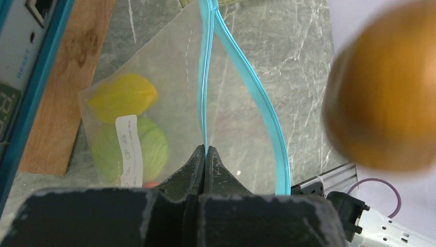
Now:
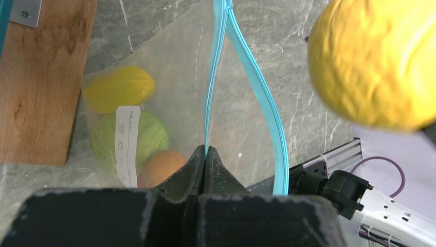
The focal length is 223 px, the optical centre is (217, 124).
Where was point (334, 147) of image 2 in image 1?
[330, 169]
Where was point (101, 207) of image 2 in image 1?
on the gripper
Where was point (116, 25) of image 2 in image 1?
[126, 42]
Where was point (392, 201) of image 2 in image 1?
[390, 221]
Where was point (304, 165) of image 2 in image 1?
[301, 186]
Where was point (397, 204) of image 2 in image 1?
[395, 224]
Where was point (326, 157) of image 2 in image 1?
[322, 178]
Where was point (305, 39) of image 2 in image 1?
[301, 64]
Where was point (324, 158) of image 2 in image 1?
[321, 179]
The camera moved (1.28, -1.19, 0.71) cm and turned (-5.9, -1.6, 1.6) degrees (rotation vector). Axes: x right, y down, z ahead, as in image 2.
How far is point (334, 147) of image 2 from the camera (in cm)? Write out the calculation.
In image 1: (330, 169)
Lens distortion: small
Corrected for the turn = (330, 169) rotated by (5.9, 1.6, -1.6) degrees = (337, 143)
Shift in y = 143 - 147 = -4 px, too small to triangulate
Estimated depth ~ 63.2 cm
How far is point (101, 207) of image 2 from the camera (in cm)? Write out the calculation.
In image 1: it moves with the camera, so can't triangulate
Estimated depth ~ 3.2 cm
